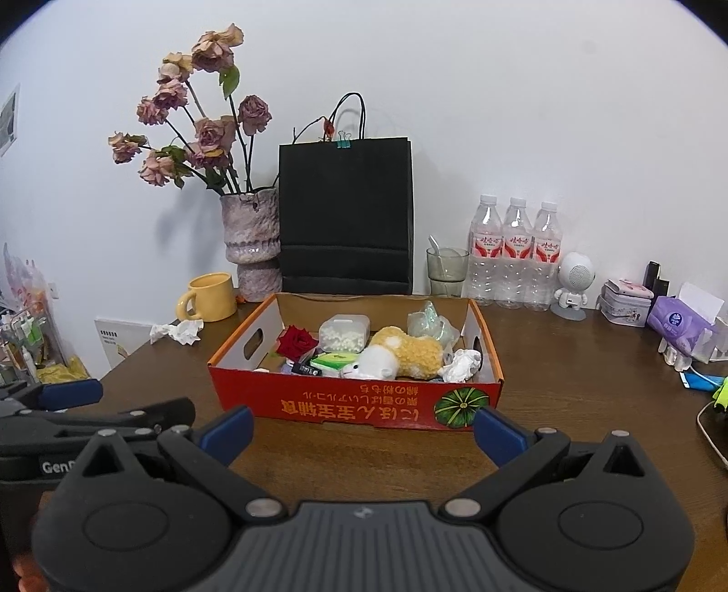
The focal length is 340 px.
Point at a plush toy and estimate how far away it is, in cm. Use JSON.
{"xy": [392, 354], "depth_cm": 42.1}
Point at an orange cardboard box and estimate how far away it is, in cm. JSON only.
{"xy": [380, 403], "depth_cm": 34.9}
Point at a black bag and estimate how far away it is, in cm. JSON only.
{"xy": [345, 200], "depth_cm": 58.0}
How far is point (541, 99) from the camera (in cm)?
49.2
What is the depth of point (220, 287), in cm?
61.9
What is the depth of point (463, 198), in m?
0.632
